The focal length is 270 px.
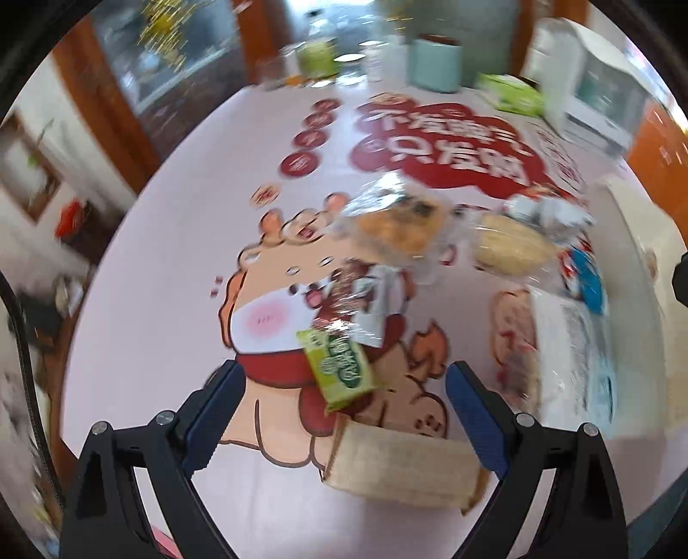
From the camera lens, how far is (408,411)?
182 millimetres

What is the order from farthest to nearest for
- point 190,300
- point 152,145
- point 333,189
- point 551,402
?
point 152,145 → point 333,189 → point 190,300 → point 551,402

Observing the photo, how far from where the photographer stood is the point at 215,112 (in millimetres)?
468

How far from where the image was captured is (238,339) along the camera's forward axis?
21.9cm

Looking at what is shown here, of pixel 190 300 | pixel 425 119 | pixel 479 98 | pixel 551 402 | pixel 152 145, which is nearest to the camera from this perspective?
pixel 551 402

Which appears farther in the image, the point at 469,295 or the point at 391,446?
the point at 469,295

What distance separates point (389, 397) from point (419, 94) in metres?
0.550

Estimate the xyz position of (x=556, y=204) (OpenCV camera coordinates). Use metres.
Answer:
(0.208, -0.085, 0.184)

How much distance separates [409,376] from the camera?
194 mm

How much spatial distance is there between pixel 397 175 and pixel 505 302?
7.56 inches

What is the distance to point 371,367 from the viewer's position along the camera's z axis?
0.200m

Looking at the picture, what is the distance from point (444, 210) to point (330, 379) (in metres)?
0.162

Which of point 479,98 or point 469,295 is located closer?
point 469,295

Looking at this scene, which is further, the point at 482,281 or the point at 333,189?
the point at 333,189

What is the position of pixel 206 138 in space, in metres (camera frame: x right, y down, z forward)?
(-0.267, -0.299, 0.403)

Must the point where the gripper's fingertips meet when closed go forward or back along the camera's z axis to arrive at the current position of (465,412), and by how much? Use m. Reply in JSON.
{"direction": "back", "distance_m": 0.043}

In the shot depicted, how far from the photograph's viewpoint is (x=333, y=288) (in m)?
0.217

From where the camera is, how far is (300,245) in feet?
0.846

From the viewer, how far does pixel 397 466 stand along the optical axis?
15.2 cm

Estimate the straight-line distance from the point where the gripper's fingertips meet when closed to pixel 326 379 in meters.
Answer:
0.062

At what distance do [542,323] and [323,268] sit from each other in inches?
8.03

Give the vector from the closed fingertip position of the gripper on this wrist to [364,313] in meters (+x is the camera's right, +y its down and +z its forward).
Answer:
(0.017, -0.018, 0.068)

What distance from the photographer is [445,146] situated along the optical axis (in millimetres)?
322

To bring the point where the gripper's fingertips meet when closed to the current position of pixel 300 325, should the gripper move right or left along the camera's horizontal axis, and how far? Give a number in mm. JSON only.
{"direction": "left", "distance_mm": 35}

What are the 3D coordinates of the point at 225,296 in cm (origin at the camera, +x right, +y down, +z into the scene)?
(-11.4, 0.5, 23.9)
